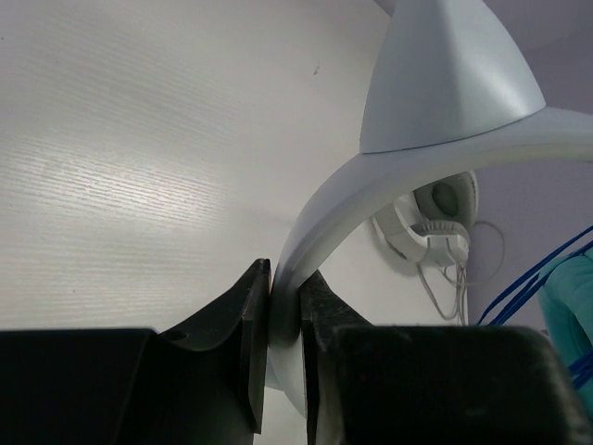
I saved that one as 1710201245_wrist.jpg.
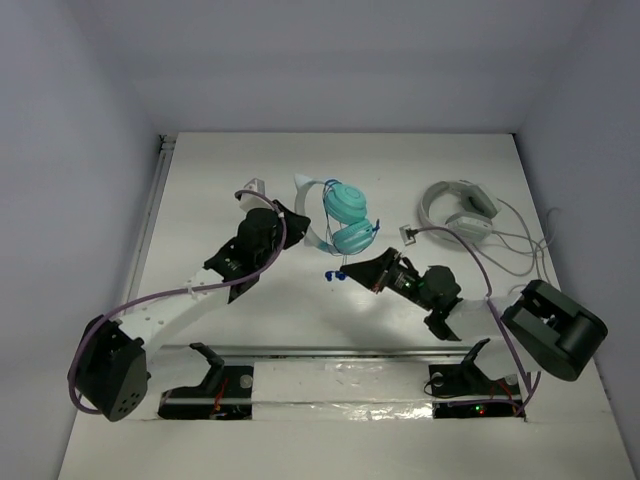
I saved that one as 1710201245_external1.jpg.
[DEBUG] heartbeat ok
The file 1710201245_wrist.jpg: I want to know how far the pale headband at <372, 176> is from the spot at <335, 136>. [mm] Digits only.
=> 397
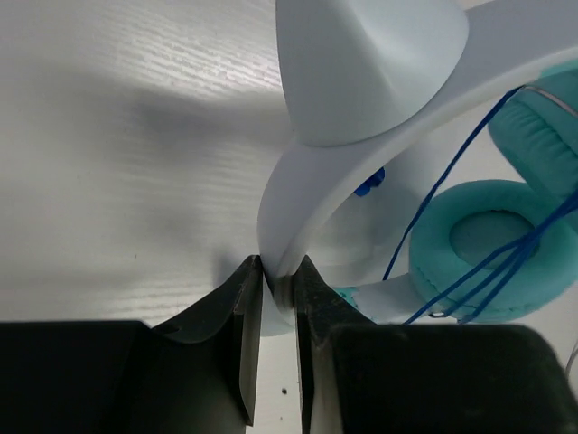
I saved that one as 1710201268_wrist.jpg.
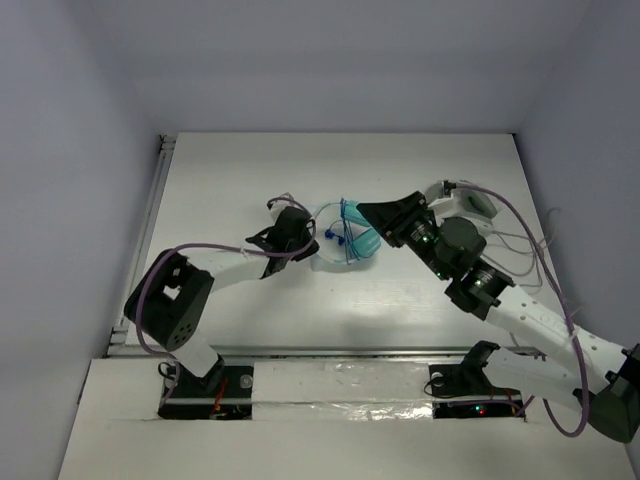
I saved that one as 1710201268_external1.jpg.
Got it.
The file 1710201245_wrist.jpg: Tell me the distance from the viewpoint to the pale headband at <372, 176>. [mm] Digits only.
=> 91
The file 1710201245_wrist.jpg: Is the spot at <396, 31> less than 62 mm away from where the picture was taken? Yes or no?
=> No.
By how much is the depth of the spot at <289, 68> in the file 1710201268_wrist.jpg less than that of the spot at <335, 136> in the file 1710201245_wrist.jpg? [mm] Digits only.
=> 385
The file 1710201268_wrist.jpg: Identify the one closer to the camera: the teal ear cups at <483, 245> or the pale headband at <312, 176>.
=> pale headband
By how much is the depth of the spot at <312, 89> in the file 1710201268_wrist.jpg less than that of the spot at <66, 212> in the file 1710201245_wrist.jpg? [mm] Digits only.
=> 158
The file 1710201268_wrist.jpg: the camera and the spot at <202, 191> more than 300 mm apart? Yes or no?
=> No.
